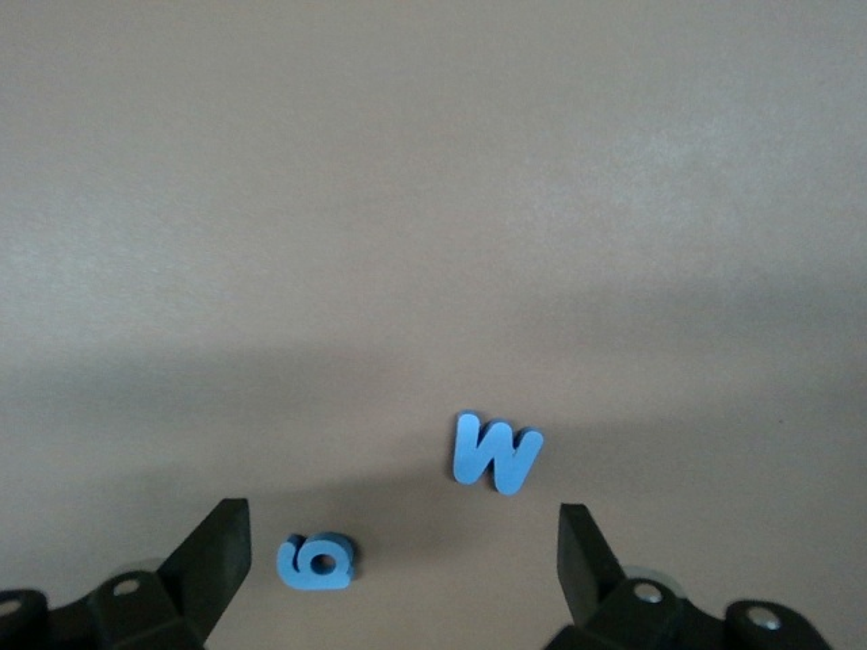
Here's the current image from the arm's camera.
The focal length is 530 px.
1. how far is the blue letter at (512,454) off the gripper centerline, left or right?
Right 4.4 cm.
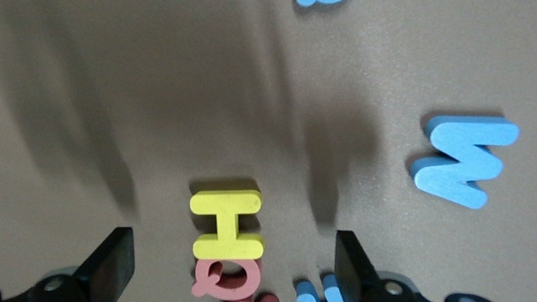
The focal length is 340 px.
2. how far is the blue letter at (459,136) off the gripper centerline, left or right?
Right 8.8 cm.
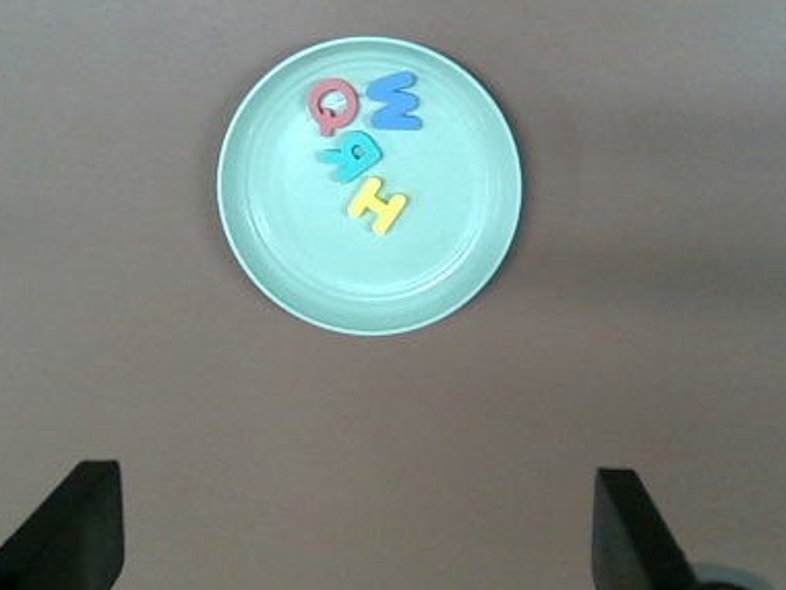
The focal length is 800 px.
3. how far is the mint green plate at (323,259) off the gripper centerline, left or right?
Left 5.0 cm.
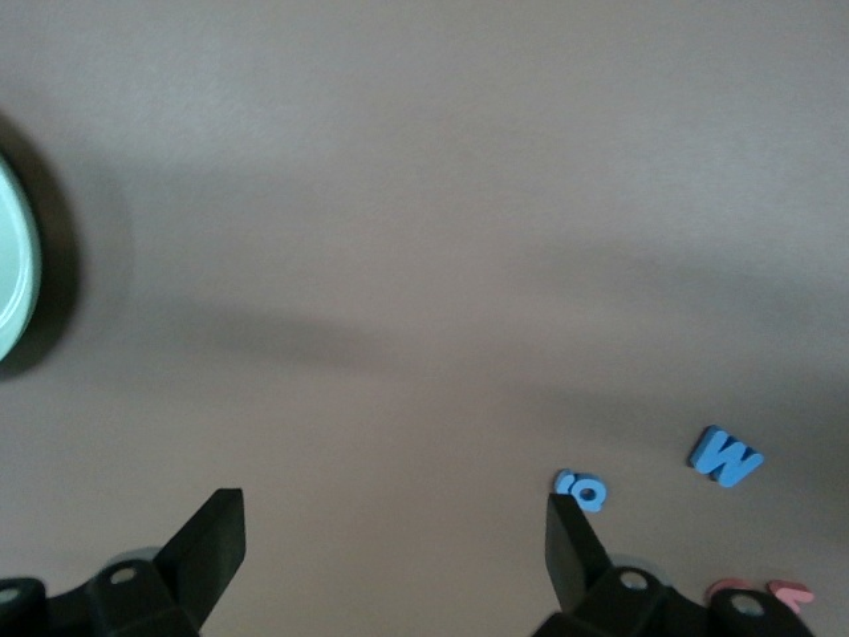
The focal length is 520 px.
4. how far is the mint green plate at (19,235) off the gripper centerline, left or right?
Left 22.6 cm.
